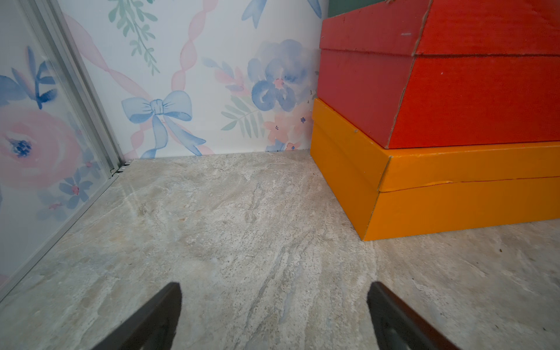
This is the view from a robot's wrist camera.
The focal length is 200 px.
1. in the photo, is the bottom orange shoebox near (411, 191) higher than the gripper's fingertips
Yes.
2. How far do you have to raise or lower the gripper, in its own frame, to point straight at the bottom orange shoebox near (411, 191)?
Down: 0.8 inches.
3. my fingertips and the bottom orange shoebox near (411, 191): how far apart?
7.7 inches.
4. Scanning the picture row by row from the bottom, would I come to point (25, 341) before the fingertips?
Yes.
